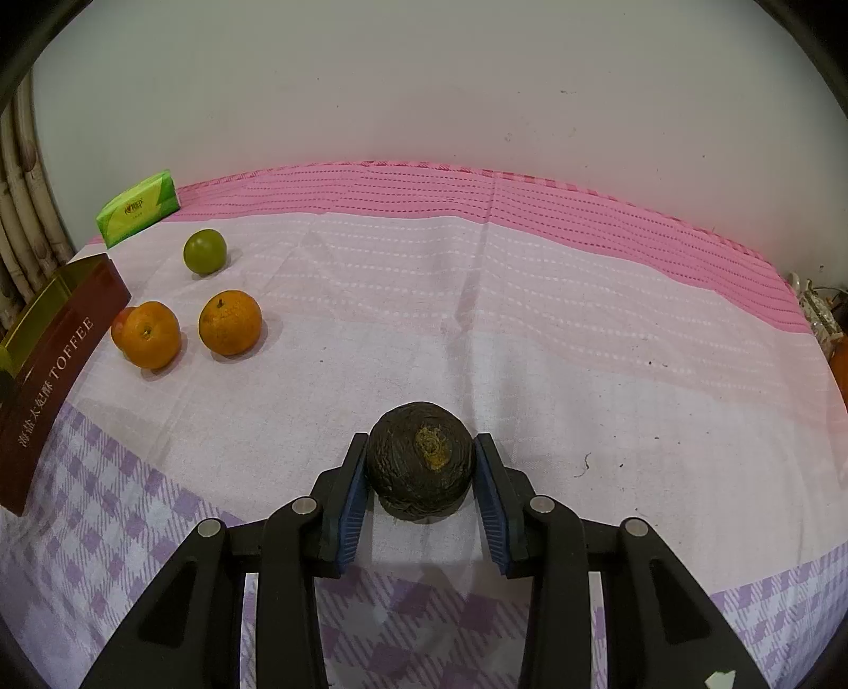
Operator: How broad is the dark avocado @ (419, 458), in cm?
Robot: 3
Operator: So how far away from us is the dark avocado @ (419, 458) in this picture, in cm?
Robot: 10
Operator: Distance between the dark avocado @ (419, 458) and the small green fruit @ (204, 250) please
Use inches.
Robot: 9
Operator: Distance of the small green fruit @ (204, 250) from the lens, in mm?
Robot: 194
